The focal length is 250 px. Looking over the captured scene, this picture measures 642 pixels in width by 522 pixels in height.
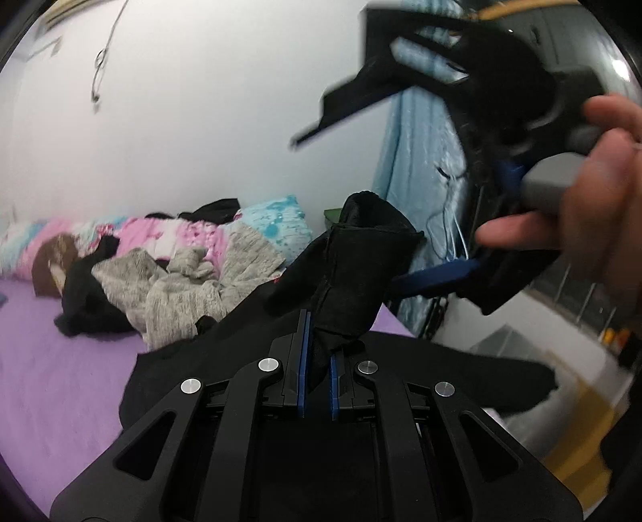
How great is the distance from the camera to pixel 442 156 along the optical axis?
33.52 inches

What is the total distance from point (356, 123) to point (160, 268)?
1094 mm

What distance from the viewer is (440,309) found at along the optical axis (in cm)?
74.6

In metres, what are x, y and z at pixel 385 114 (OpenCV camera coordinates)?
(0.363, -0.770, 1.113)

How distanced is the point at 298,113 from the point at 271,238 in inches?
25.24

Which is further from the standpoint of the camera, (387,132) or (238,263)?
(387,132)

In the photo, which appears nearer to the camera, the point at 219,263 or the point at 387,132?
the point at 219,263

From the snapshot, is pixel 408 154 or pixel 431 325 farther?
pixel 408 154

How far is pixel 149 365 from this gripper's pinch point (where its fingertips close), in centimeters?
45.7

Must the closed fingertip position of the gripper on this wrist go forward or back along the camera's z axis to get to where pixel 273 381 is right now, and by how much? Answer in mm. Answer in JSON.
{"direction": "back", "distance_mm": 53}

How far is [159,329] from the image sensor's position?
18.98 inches

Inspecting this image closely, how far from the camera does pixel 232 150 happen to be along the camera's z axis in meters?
1.038

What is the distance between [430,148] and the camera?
35.91 inches

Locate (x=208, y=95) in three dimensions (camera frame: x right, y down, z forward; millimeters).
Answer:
(-498, -755, 869)

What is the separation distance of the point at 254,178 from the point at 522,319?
132.5 centimetres

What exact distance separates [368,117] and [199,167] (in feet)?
2.880

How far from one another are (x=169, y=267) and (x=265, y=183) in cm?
68.2

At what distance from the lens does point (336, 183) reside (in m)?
1.263

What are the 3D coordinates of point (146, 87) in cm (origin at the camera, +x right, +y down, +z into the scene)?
(-80.4, -81.5, 73.6)

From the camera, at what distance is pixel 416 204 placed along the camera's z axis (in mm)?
1046

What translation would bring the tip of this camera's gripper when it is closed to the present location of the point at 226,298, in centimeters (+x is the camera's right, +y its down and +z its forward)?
(-24.2, 6.8, 50.1)

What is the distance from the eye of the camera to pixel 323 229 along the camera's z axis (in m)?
1.361

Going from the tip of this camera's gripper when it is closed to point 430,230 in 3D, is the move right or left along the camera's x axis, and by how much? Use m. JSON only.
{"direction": "right", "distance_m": 0.481}

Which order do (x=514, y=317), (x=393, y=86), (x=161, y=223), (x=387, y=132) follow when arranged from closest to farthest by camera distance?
1. (x=393, y=86)
2. (x=514, y=317)
3. (x=161, y=223)
4. (x=387, y=132)

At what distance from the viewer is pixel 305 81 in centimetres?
95.5

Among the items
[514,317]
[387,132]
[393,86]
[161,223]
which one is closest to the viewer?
[393,86]

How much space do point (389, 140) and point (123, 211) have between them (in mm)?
1423
